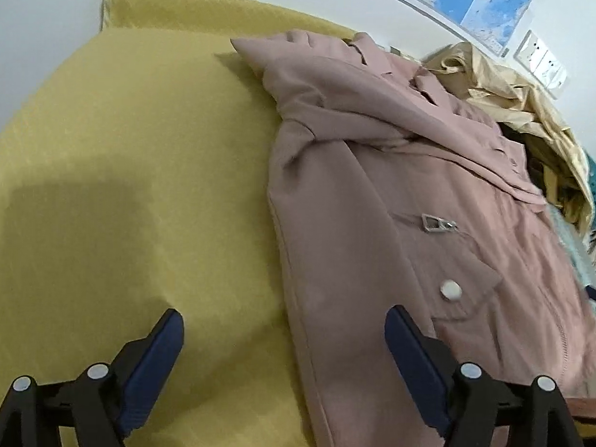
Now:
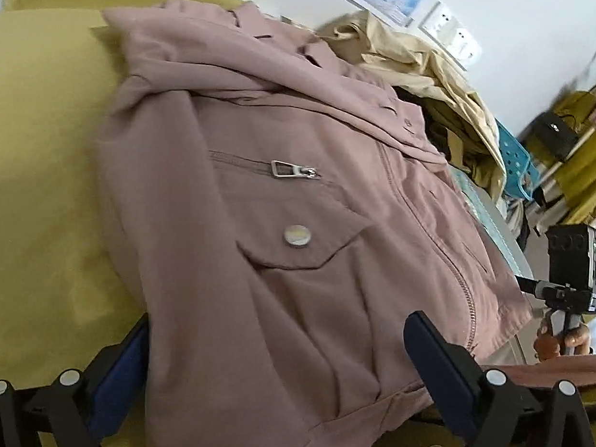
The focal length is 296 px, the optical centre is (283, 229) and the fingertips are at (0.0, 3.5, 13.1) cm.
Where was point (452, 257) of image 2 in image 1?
[554, 304]
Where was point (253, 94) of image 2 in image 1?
[396, 143]
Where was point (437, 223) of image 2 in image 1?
[542, 270]
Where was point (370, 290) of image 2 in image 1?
[502, 340]
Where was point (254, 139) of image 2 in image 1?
[405, 191]
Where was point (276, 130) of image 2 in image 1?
[420, 181]
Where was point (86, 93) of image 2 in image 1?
[225, 125]
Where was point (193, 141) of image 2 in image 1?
[371, 200]
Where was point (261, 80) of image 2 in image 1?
[404, 130]
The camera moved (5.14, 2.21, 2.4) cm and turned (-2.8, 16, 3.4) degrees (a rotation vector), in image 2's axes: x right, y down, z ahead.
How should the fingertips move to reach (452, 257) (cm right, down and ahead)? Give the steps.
Match in image 1: (554, 304)
Lens distortion: too large to triangulate
Depth ≈ 22.5 cm
Right of the camera ≈ 14.6 cm
Down from the camera ≈ 2.4 cm
From the fingertips = (right, down, depth) − fingertips = (14.6, 2.4, 22.5) − (0.0, 3.5, 13.1) = (14.6, -1.1, 9.4) cm
If I closed now, would that point be between the fingertips? no
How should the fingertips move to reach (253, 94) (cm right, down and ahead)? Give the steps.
Match in image 1: (396, 143)
Lens distortion: too large to triangulate
Depth ≈ 22.8 cm
Right of the camera ≈ -2.5 cm
Down from the camera ≈ -11.3 cm
From the fingertips = (right, down, depth) − fingertips = (-2.5, -11.3, 22.8) − (0.0, 3.5, 13.1) = (-2.5, -14.8, 9.7) cm
If I closed now, would that point be between the fingertips? no
